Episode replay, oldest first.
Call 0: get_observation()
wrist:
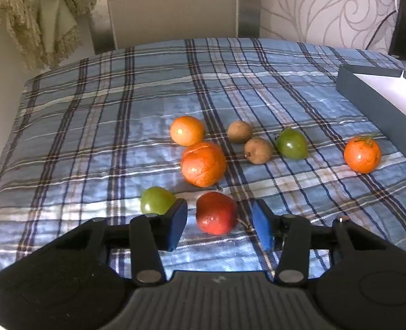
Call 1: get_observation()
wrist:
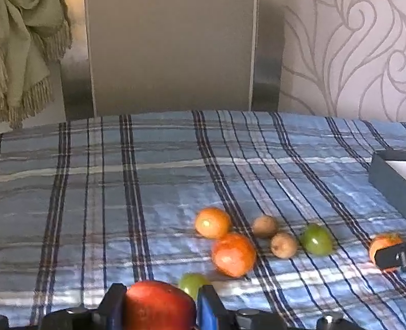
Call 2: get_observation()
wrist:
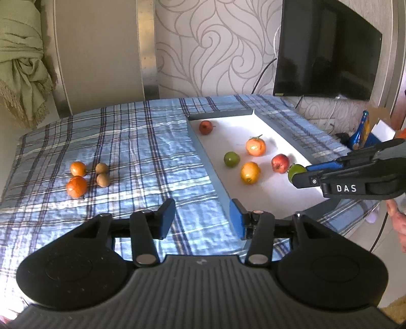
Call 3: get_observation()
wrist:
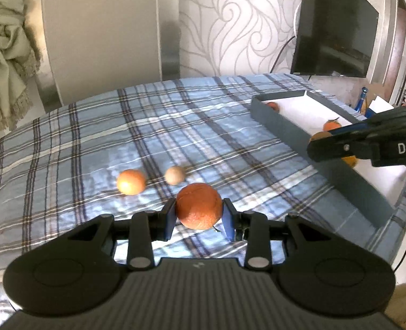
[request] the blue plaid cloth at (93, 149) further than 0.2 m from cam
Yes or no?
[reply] Yes
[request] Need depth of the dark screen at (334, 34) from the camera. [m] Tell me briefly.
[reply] 0.618 m or so.
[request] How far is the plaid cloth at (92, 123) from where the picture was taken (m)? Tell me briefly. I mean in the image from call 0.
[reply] Looks like 0.283 m.
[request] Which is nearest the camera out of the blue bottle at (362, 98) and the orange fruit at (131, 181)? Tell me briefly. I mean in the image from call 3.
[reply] the orange fruit
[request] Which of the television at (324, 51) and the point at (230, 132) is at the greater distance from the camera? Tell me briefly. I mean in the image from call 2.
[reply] The television at (324, 51) is more distant.
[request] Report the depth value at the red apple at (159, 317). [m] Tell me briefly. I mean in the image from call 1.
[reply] About 0.125 m from the camera.
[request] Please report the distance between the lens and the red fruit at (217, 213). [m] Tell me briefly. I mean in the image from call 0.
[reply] 0.135 m from the camera.
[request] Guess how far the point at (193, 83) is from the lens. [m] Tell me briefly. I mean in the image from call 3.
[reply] Roughly 0.438 m.
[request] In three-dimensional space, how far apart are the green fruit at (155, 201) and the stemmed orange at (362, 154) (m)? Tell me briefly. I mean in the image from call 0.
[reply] Roughly 0.187 m.
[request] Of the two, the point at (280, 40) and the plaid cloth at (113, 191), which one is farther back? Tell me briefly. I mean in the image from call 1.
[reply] I think the point at (280, 40).
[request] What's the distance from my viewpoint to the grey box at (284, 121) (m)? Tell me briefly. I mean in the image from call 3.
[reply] Roughly 0.291 m from the viewpoint.
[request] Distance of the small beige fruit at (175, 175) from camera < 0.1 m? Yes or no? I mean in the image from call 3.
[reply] No
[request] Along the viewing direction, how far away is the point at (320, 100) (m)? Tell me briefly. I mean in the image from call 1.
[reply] It's roughly 0.797 m from the lens.
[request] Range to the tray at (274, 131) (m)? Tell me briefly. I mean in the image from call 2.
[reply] Estimated at 0.387 m.
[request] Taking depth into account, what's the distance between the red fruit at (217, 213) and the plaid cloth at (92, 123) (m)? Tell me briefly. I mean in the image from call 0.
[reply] approx 0.225 m
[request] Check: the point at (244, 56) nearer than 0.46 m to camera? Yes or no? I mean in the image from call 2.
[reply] No
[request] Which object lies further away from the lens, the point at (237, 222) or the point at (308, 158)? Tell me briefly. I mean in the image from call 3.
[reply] the point at (308, 158)
